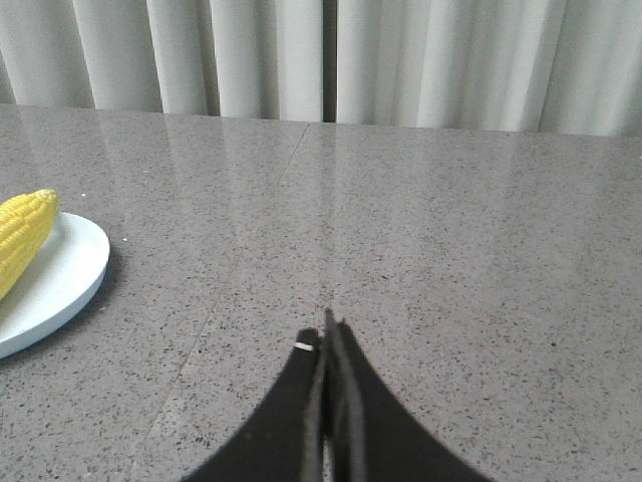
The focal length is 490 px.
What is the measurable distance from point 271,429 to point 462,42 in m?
0.655

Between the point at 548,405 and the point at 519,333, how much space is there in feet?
0.193

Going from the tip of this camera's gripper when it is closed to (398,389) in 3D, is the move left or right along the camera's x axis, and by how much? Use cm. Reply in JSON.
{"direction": "right", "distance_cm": 4.6}

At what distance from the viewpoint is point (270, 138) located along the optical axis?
25.89 inches

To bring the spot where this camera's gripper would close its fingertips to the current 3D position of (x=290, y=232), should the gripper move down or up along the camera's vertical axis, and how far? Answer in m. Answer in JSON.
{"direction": "up", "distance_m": 0.029}

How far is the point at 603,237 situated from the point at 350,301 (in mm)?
247

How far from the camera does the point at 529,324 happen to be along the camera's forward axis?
1.139 feet

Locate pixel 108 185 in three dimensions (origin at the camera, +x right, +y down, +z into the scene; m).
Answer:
(-0.226, -0.048, 0.538)

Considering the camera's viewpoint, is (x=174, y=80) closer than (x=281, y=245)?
No

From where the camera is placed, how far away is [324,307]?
362 millimetres

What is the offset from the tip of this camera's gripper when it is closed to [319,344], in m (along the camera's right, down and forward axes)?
(-0.003, -0.008, -0.015)

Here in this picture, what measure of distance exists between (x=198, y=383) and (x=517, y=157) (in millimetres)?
469

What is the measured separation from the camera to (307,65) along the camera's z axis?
691 mm

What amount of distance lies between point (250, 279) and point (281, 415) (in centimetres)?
31.8

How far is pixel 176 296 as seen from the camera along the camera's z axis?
37.4 cm

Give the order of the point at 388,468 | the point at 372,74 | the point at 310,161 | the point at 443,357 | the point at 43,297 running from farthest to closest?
the point at 372,74 → the point at 310,161 → the point at 43,297 → the point at 443,357 → the point at 388,468

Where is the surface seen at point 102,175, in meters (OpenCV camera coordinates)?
(-0.241, -0.061, 0.558)

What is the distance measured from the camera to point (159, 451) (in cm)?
26.4

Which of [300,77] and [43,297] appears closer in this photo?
[43,297]

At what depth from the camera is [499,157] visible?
601 millimetres

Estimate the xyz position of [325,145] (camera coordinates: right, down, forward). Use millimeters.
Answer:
(10, -109, 637)

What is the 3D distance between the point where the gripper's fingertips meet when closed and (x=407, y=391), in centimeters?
19.9

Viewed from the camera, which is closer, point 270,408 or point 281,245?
point 270,408

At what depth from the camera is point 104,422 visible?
0.918 feet

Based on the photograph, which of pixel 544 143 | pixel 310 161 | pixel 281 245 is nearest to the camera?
pixel 281 245

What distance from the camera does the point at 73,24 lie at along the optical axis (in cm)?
71.8

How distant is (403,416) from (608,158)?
2.063 feet
